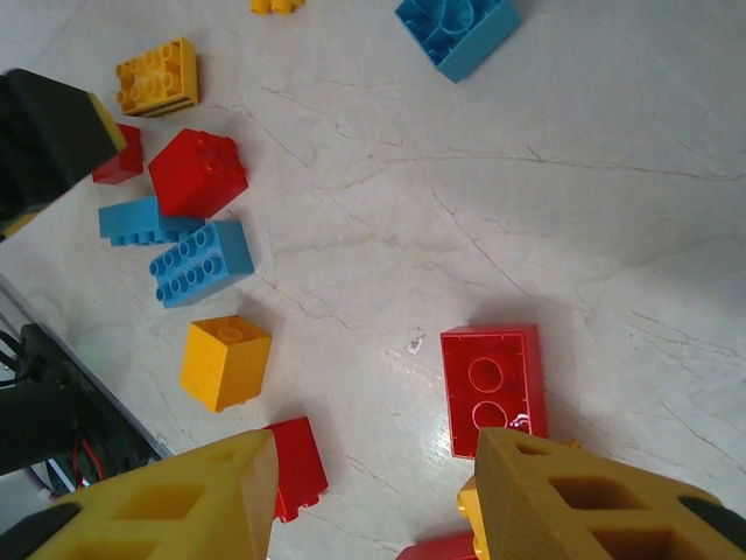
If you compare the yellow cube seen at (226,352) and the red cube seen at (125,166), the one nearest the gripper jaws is the yellow cube.
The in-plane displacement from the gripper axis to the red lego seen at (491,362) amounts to 1.7 inches right and 1.1 inches down.
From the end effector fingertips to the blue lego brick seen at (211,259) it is 7.1 inches.
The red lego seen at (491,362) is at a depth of 6.6 inches.
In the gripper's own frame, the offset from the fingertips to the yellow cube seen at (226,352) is 2.9 inches left, 2.4 inches down and 4.8 inches forward.
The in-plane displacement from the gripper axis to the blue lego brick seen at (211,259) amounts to 3.4 inches left and 1.0 inches down.
